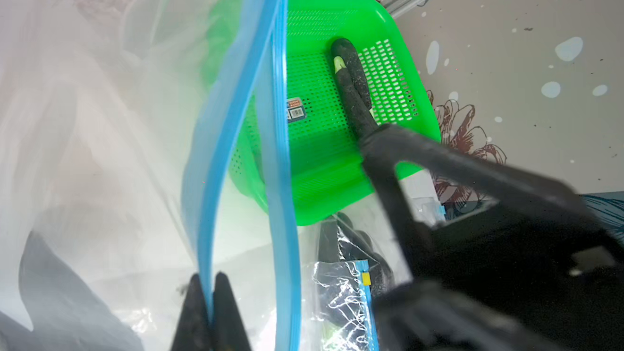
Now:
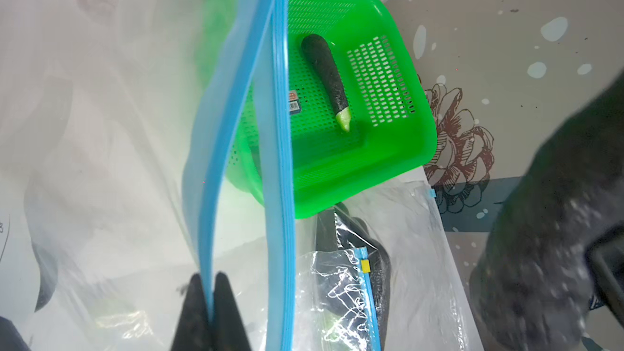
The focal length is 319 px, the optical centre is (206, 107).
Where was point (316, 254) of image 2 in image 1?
[318, 265]
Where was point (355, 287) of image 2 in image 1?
[355, 299]
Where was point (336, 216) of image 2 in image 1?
[339, 228]
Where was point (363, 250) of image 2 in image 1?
[364, 263]
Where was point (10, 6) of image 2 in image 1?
[35, 19]
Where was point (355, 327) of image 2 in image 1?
[354, 338]
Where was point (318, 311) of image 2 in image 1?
[318, 321]
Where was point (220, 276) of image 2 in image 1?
on the gripper
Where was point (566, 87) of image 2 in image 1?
[581, 107]
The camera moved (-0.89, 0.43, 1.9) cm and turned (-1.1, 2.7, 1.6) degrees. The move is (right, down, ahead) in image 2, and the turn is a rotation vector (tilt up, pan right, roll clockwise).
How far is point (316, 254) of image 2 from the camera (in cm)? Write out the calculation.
Same point in image 1: (318, 265)
Lens distortion: small, but non-square pixels can throw off triangulation
Estimated depth: about 39.1 cm
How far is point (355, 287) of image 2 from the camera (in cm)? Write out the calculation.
Same point in image 1: (355, 299)
Lens distortion: small, but non-square pixels can throw off triangulation
Estimated depth: about 37.4 cm
